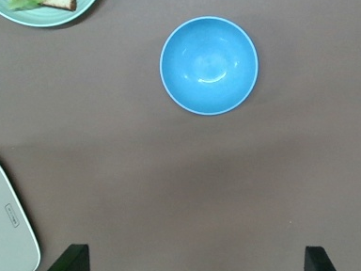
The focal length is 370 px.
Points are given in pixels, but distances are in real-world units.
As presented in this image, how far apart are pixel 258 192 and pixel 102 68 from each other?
0.317 meters

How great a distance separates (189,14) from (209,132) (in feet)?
0.596

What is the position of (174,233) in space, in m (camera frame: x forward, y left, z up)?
(0.629, 0.009, -0.165)

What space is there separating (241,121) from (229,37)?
13.4 cm

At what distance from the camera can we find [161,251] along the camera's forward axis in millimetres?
640

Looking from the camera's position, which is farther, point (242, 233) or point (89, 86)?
point (242, 233)

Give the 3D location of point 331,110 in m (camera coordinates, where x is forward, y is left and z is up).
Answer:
(0.550, -0.237, 0.039)

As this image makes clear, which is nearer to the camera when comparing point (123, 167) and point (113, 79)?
point (113, 79)

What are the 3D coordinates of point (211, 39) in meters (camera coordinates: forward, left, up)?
(0.522, -0.046, 0.139)

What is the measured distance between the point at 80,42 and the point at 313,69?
35.4 centimetres

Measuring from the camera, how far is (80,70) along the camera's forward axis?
1.861 feet

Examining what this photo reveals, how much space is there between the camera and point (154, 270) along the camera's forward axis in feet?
2.136

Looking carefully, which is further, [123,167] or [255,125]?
[123,167]

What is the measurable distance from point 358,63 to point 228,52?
20.2 centimetres

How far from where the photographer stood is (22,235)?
24.24 inches

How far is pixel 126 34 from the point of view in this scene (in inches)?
21.55

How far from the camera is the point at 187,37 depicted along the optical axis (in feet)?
1.691

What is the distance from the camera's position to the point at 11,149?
2.006 feet

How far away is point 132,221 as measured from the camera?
62.9 centimetres

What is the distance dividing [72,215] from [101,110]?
18.6 cm

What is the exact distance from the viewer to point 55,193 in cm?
62.6
